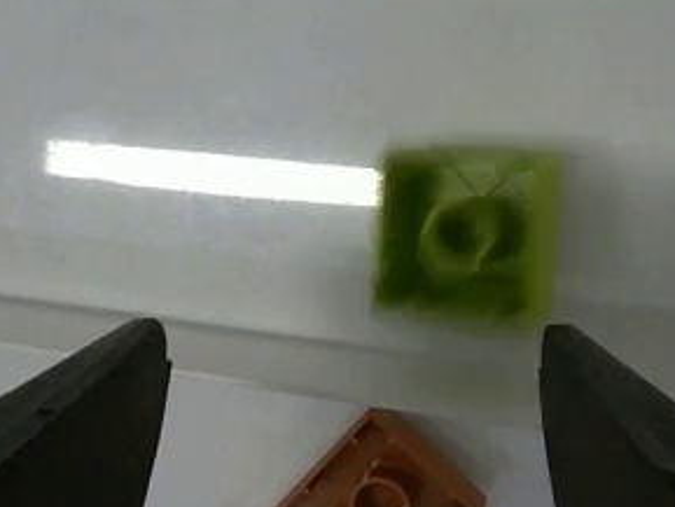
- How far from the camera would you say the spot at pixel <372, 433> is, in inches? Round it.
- About 8 inches
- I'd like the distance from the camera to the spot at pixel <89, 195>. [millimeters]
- About 215 millimeters
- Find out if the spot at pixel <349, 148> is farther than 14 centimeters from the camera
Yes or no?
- Yes
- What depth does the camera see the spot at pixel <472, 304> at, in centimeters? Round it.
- About 19 centimeters
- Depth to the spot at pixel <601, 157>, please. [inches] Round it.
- About 7 inches
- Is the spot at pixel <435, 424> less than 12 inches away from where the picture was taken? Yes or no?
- Yes
